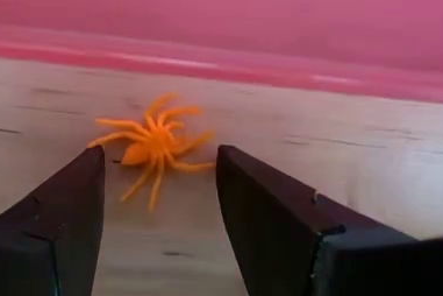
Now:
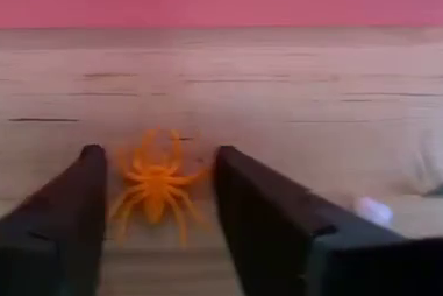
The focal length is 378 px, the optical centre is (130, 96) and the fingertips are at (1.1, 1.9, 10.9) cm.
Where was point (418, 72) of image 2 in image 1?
[355, 123]
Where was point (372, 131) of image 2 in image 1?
[306, 172]
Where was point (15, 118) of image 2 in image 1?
out of view
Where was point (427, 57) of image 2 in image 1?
[365, 110]
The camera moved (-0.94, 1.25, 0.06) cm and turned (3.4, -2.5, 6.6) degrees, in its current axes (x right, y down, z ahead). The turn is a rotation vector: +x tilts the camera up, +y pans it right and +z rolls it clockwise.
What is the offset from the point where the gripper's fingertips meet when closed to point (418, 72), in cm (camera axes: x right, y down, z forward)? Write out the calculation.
In image 1: (355, 123)
Lens distortion: small
Corrected for the turn = (355, 123) rotated by (-3.4, 2.5, -6.6) degrees = (382, 119)
Disparity in y = 119 − 72 = 47 px
Pixels from centre = 119 − 96 = 23 px
Depth = (focal length × move down − pixels from centre × move ahead) ÷ disparity = (378 × 1.25 − 23 × 0.06) ÷ 47 = (472.5 − 1.38) ÷ 47 = 471.12 ÷ 47 = 10.0 cm
Right of the camera = (x − centre x) × depth ÷ focal length = (418 − 130) × 10.0 ÷ 378 = 7.6 cm
Down from the camera = (y − centre y) × depth ÷ focal length = (72 − 96) × 10.0 ÷ 378 = -0.6 cm
Offset = (right, down, depth) − fingertips = (7.6, -0.6, 10.0) − (1.1, 1.9, 10.9) = (6.5, -2.5, -0.9) cm
Is that point where the fingertips would close? no
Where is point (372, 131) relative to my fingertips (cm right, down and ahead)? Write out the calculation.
In image 1: (306, 172)
Lens distortion: small
Corrected for the turn = (306, 172) rotated by (-3.4, 2.5, -6.6) degrees = (338, 175)
Disparity in y = 175 − 131 = 44 px
Pixels from centre = 175 − 96 = 79 px
Depth = (focal length × move down − pixels from centre × move ahead) ÷ disparity = (378 × 1.25 − 79 × 0.06) ÷ 44 = (472.5 − 4.74) ÷ 44 = 467.76 ÷ 44 = 10.6 cm
Right of the camera = (x − centre x) × depth ÷ focal length = (372 − 130) × 10.6 ÷ 378 = 6.8 cm
Down from the camera = (y − centre y) × depth ÷ focal length = (131 − 96) × 10.6 ÷ 378 = 1.0 cm
Offset = (right, down, depth) − fingertips = (6.8, 1.0, 10.6) − (1.1, 1.9, 10.9) = (5.7, -0.9, -0.3) cm
Is that point where the fingertips would close? no
